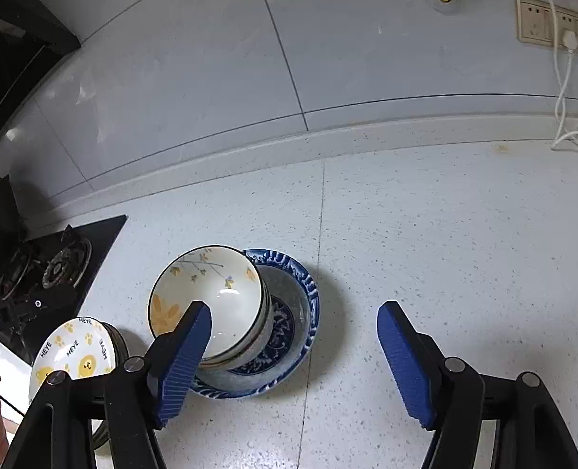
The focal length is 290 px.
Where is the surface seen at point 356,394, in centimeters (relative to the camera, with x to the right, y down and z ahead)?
(7.0, 16.6, 26.2)

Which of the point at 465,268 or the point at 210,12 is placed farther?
the point at 210,12

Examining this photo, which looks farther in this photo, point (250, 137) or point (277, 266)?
point (250, 137)

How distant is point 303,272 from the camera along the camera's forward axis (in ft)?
1.036

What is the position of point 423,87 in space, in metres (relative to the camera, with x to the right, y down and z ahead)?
(0.250, -0.273, 0.446)

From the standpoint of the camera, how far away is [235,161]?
0.610 m

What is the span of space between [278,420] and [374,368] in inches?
4.60

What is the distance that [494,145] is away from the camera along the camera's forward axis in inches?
17.89

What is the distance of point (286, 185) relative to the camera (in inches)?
21.25

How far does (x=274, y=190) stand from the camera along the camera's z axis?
1.760 feet

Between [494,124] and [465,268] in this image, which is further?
[494,124]

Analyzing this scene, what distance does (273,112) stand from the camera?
54.2 cm

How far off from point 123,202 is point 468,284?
2.702 feet

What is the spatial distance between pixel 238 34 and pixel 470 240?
19.92 inches

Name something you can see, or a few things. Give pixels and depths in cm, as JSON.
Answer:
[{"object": "floral bowl", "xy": [204, 291], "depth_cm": 32.7}, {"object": "blue-rimmed plate", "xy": [298, 329], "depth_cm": 31.1}]

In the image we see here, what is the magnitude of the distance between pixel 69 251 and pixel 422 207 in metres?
0.787

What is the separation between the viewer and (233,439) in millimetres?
255

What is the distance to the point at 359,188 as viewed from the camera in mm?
476
